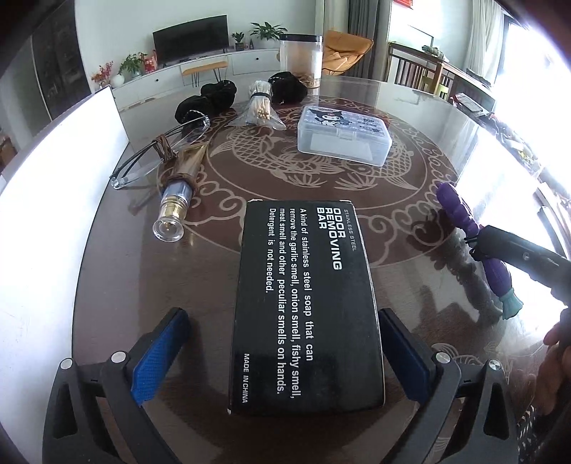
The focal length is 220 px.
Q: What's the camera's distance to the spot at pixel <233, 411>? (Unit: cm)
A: 6.8 cm
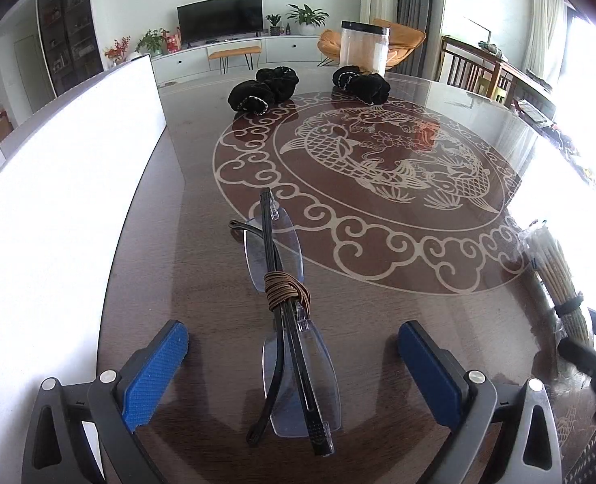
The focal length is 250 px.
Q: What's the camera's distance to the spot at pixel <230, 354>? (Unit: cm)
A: 10.9 cm
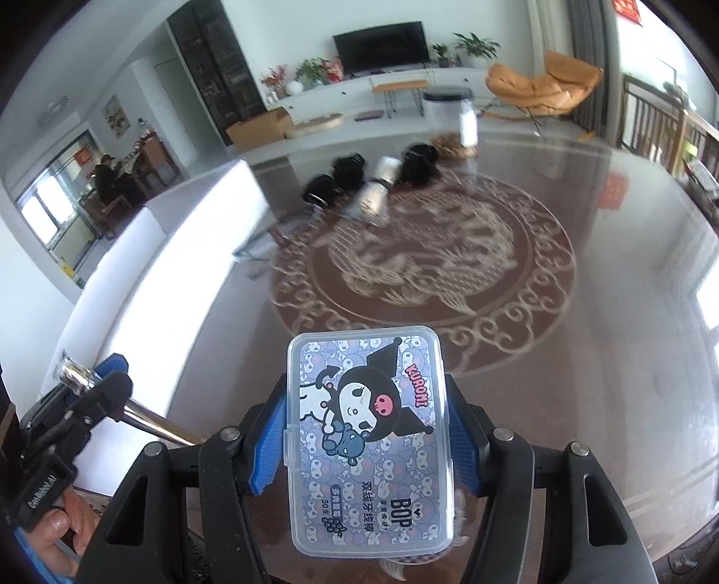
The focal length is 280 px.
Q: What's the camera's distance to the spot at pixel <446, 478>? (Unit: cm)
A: 7.8 cm
